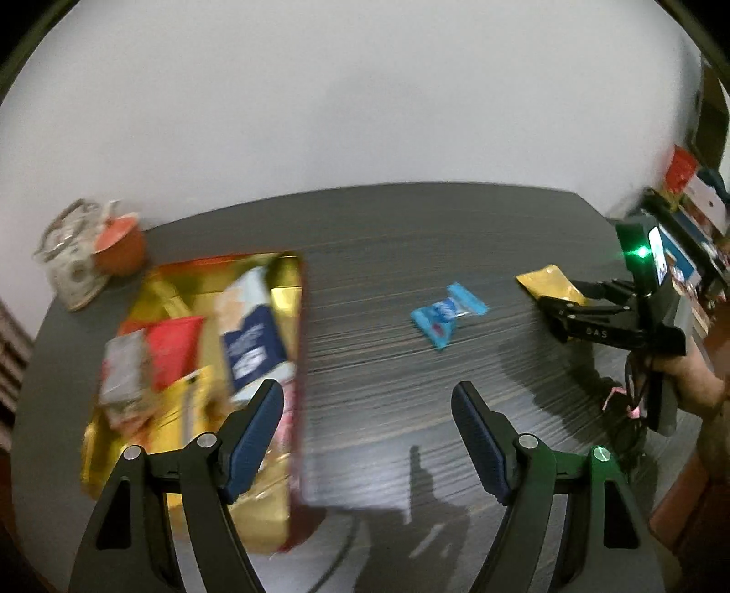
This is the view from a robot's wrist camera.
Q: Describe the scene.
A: A dark grey table stands against a plain pale wall, with a gold tray of colorful packets on the left and a small blue wrapped item near the middle. On the right, a hand holds a black gripper device close to a yellow packet. Two black gripper fingers reach in from the bottom, and a patterned pot sits at the back left.
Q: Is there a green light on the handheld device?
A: Yes, it's lit green.
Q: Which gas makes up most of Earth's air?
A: Nitrogen makes up most of Earth's air.
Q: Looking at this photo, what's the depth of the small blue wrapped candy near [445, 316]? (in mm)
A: About 235 mm.
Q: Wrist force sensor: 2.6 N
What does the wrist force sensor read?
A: The wrist force sensor reads 2.6 N.
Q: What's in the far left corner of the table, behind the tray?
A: It's a pale pot with a floral pattern, beside a small orange pot-like object.
